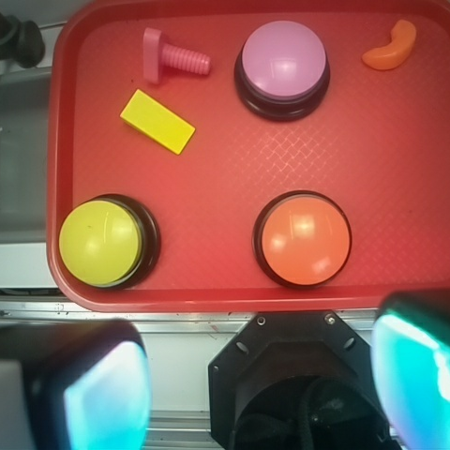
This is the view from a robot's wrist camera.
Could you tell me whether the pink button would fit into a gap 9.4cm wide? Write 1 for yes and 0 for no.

1

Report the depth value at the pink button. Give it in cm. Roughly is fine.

Roughly 25cm.

